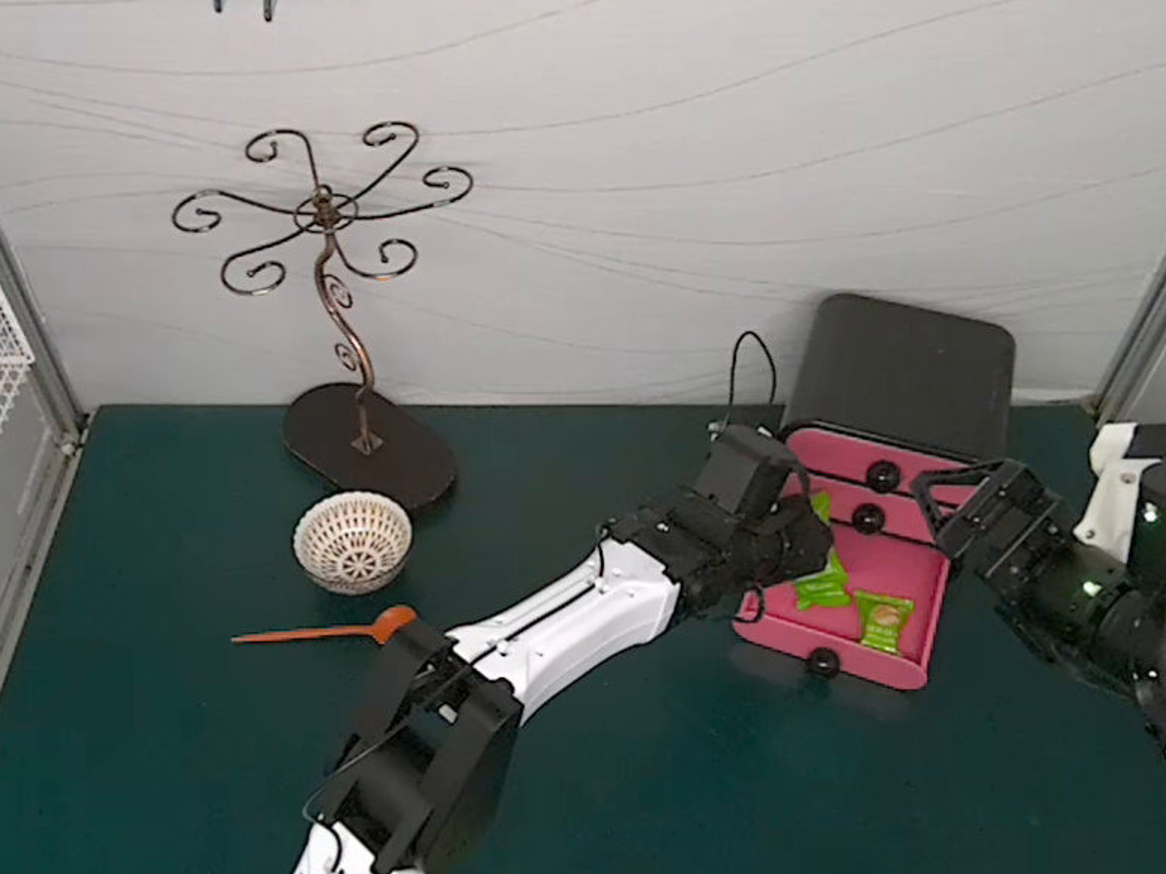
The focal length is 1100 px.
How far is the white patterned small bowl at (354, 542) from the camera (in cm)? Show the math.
Opposite edges: (329, 591), (378, 493)
Real size ≈ 10.8 cm
Size in the image = √((378 − 329)² + (591 − 493)²) = 110 px
Depth = focal length × real size ÷ size in the image = 1100 × 10.8 ÷ 110 = 108.0 cm
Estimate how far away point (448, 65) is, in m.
0.97
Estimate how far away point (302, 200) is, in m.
0.96
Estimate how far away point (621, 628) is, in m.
0.73
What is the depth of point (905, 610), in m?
1.04
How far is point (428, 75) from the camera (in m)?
0.98
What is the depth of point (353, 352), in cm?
106.8
